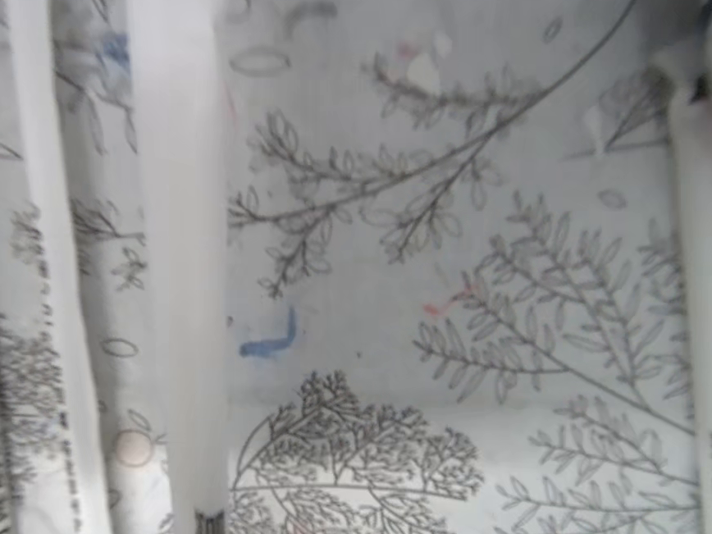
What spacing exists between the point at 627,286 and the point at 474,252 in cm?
3.2

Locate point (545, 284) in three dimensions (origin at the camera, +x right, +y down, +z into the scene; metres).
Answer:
(0.037, 0.004, 0.128)

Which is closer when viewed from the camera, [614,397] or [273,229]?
[273,229]

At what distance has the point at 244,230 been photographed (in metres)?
0.112

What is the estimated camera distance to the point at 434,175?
0.389 feet

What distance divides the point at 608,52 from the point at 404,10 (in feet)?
0.129

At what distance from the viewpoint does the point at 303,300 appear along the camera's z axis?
0.385 feet

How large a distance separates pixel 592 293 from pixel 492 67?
0.048 m

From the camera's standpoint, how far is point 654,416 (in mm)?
139

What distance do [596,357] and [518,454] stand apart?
0.025m

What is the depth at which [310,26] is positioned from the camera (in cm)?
10.8

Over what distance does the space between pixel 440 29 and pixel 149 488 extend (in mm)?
108

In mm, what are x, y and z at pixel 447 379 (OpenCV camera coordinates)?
(18, 23, 127)

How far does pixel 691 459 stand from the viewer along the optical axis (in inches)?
5.62

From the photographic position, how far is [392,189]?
0.385ft

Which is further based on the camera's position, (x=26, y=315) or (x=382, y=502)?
(x=382, y=502)

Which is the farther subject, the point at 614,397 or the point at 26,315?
the point at 614,397

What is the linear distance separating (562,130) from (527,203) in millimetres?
14

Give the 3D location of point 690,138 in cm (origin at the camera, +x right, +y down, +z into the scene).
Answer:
(6.0, -2.2, 12.5)

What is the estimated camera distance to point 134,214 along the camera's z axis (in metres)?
0.106

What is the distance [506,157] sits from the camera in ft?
0.397
